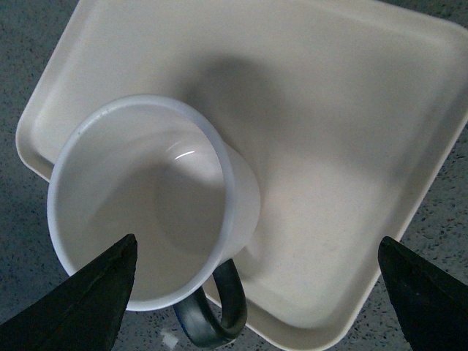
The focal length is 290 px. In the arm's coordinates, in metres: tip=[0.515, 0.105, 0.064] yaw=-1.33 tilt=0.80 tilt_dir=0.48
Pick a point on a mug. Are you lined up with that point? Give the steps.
Mug: pixel (145, 168)
Where the gripper would land if it went straight down: (278, 248)
Error right in the image ~ -0.087 m
Error up in the image ~ 0.051 m
Image right, in the arm's axes = (cos(yaw), sin(yaw)) = (cos(-1.33), sin(-1.33)) = (0.238, -0.971)
Image up, in the arm's axes = (-sin(yaw), cos(yaw)) = (0.971, 0.238)
Move = error right * image right + error up * image up = -0.087 * (0.238, -0.971) + 0.051 * (0.971, 0.238) = (0.029, 0.097) m
Target = tip + move = (0.515, 0.105) + (0.029, 0.097) = (0.544, 0.202) m
Length of the move = sqrt(0.029**2 + 0.097**2) = 0.101 m
Lined up (within 0.02 m)? 0.101 >= 0.02, so no
